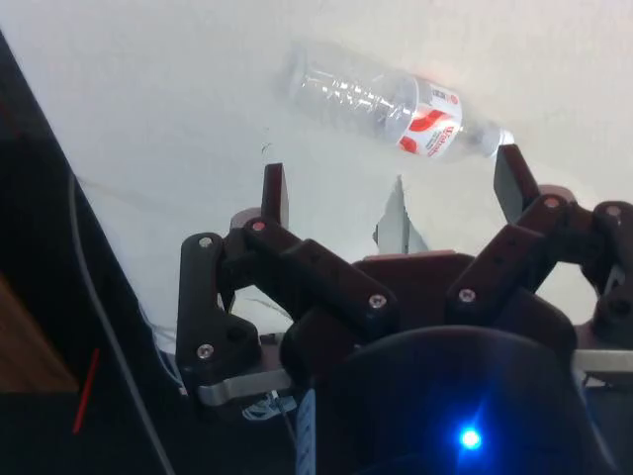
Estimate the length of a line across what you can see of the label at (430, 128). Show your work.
Real span ~ 6.5 cm
Opposite edges: (424, 155), (441, 87)
Span in the image = sqrt((441 - 424)**2 + (155 - 87)**2) = 70 px
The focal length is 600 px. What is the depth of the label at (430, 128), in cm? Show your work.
Depth = focal length * real span / span in the image = 600 * 6.5 / 70 = 55.7 cm
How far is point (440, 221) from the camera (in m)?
0.73
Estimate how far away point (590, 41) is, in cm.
55.9
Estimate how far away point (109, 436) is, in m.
1.10
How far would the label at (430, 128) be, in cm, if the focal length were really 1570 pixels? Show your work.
Depth = focal length * real span / span in the image = 1570 * 6.5 / 70 = 145.8 cm
